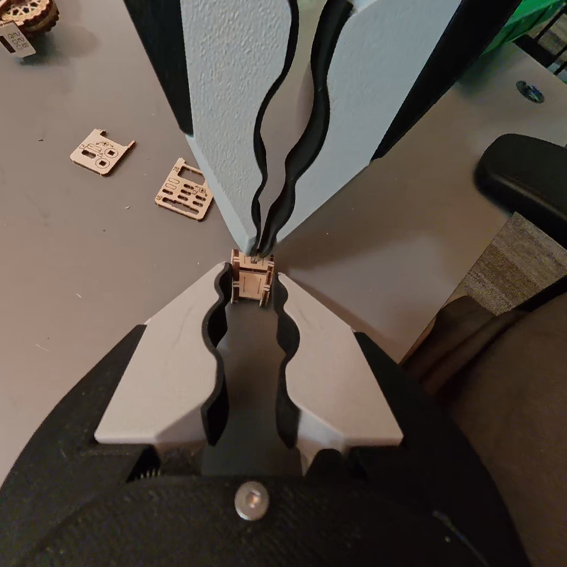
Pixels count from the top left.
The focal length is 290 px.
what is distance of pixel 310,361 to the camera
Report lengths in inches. 3.3 inches
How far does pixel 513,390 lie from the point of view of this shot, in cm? 17.7 centimeters
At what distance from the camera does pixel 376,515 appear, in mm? 48 millimeters
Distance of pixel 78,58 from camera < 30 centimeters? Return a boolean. true
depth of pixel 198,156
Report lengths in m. 0.095 meters
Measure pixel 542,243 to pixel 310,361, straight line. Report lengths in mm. 1964 millimeters
